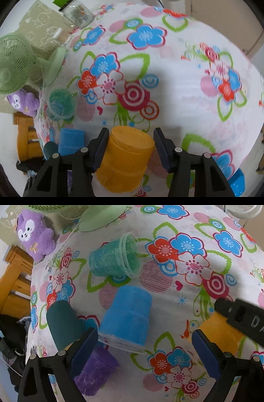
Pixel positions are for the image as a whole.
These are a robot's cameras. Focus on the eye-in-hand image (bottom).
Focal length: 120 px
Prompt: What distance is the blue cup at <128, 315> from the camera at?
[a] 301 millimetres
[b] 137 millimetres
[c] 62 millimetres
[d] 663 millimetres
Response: [b]

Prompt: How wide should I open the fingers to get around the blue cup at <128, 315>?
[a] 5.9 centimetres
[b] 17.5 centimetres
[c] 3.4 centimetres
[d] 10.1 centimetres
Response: [a]

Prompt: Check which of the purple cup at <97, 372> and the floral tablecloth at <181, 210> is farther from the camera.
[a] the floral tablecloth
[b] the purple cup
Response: [a]

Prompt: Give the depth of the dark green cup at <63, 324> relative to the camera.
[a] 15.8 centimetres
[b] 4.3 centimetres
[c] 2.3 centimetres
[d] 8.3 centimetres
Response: [a]

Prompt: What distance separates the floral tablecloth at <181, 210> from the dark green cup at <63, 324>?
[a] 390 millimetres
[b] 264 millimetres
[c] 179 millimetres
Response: [a]

